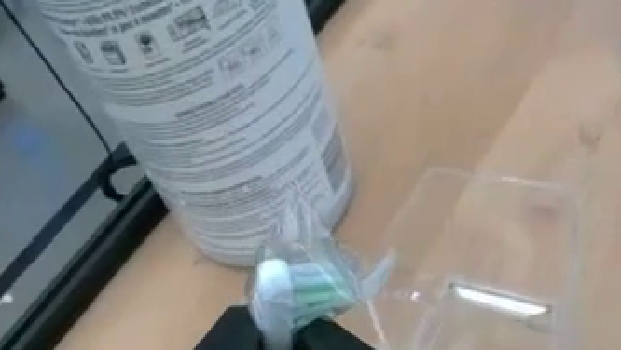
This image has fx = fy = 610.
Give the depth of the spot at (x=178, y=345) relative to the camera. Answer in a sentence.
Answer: Its depth is about 311 mm.
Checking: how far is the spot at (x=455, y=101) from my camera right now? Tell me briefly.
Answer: Roughly 379 mm.
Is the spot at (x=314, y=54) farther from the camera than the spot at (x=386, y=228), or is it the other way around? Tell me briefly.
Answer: The spot at (x=386, y=228).
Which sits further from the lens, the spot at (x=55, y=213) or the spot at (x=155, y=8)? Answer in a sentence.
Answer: The spot at (x=55, y=213) is more distant.
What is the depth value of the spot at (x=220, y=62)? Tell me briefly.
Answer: Roughly 236 mm from the viewpoint.
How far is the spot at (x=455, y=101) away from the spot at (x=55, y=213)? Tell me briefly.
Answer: approx 1578 mm
